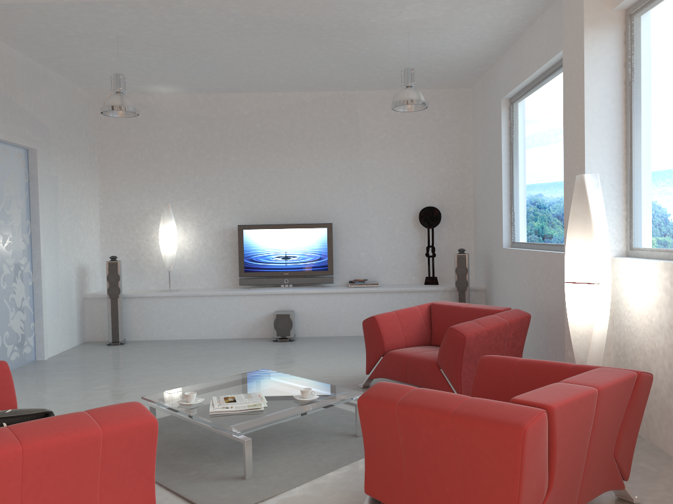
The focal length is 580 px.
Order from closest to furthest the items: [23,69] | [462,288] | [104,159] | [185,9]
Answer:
[185,9], [23,69], [462,288], [104,159]

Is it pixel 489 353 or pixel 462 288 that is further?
pixel 462 288

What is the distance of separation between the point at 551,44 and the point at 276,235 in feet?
14.5

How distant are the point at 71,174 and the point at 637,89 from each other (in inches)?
262

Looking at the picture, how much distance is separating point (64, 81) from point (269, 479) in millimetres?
6287

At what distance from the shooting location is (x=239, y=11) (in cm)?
541

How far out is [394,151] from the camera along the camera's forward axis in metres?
8.56

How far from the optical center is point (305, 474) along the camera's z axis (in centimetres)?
342

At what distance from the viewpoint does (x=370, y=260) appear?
8.61m

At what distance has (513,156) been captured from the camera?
7000mm

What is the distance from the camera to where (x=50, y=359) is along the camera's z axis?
22.6 ft

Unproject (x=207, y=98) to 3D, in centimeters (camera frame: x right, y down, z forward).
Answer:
(-189, -225, 852)

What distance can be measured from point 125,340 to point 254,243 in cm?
217

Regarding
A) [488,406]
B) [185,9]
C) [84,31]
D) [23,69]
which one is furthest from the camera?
[23,69]

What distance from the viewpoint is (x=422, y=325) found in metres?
5.42

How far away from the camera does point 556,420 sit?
228cm

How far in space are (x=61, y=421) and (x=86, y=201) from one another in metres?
6.44

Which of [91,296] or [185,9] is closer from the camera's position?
[185,9]

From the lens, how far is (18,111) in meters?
6.42

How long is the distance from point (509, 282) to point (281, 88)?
4140 mm

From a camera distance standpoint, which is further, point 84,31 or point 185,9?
point 84,31

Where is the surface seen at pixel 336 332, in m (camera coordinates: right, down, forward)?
(0.00, 1.11, 8.03)

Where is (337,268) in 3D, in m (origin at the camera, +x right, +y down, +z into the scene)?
(0.01, 0.24, 8.61)
